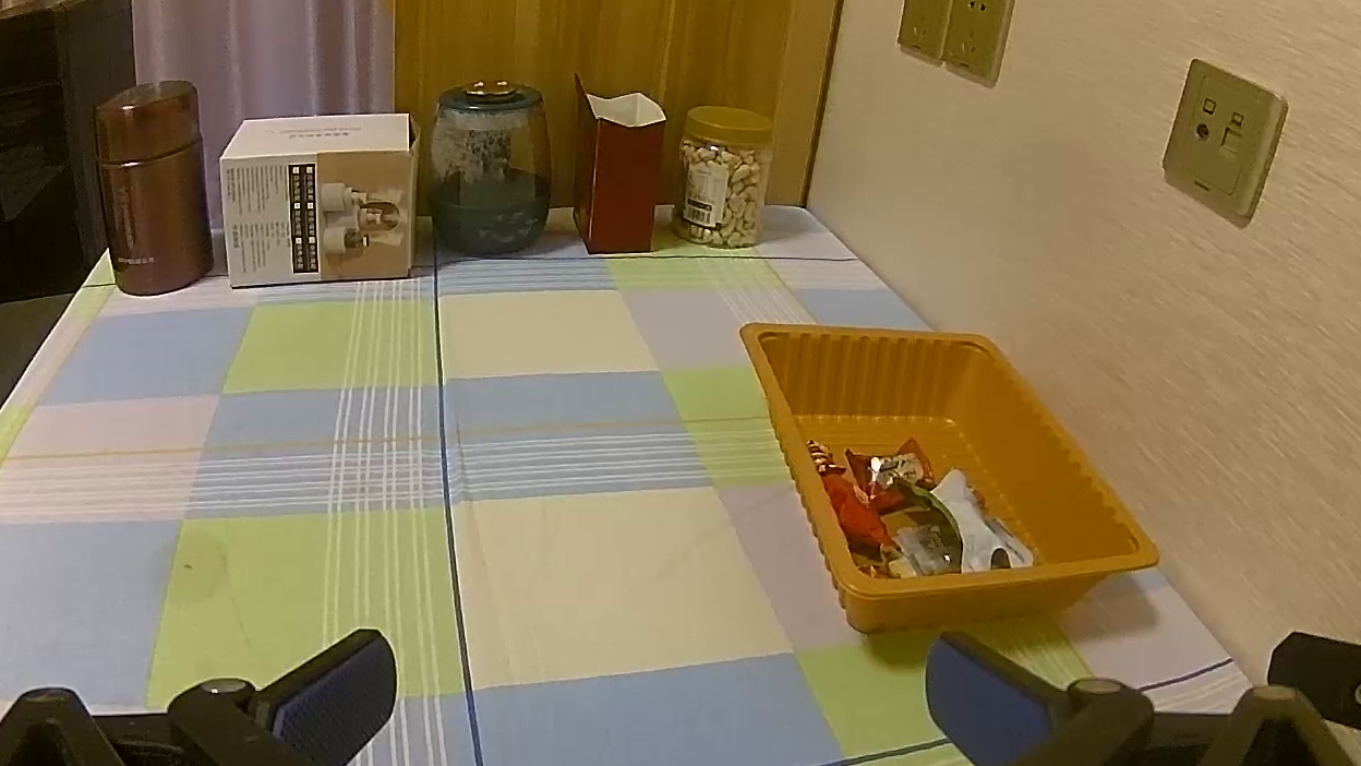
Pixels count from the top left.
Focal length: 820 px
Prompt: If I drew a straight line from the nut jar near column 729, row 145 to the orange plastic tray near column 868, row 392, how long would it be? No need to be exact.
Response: 0.34 meters

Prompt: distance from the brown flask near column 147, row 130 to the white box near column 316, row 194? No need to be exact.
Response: 0.18 meters

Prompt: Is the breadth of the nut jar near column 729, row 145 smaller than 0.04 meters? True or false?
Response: false

